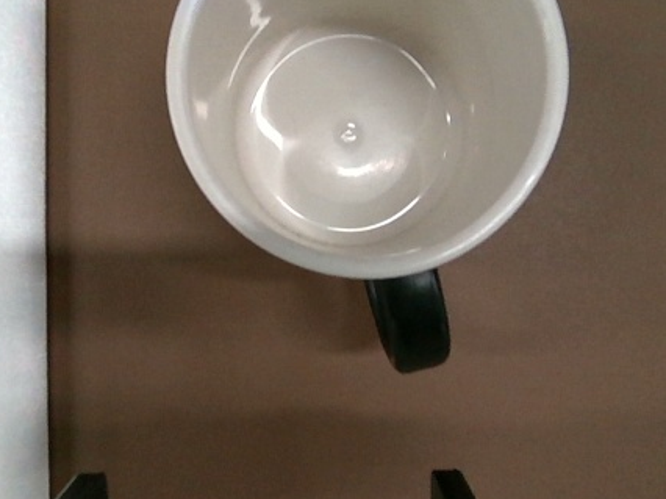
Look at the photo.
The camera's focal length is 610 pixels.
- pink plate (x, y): Can't see any pink plate
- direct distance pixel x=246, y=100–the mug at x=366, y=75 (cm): 5
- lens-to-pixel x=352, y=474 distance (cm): 23
